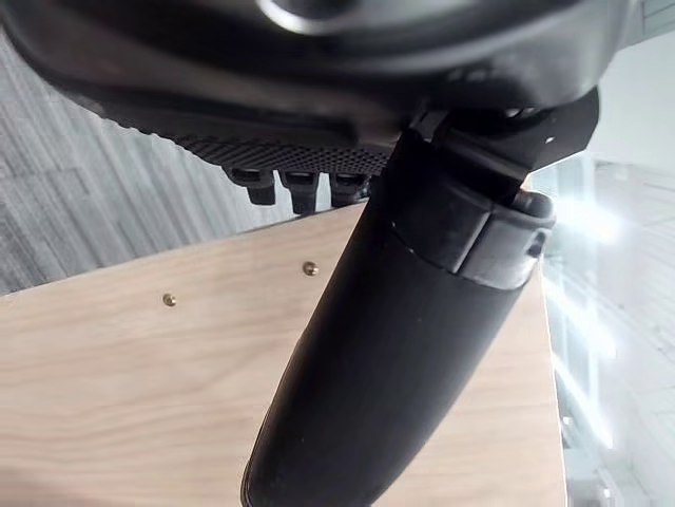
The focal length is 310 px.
<question>The point at (352, 181) vs the point at (126, 465), which is nearer the lens? Reply in plain English.</question>
<answer>The point at (352, 181) is nearer the lens.</answer>
<question>Where along the depth axis is the point at (84, 387), counting from the camera? Reply in plain English.</question>
<answer>Its depth is about 229 mm.</answer>
<question>Please report the distance between the lens and the point at (268, 131). Reply in plain English.</question>
<answer>Roughly 63 mm from the viewpoint.</answer>
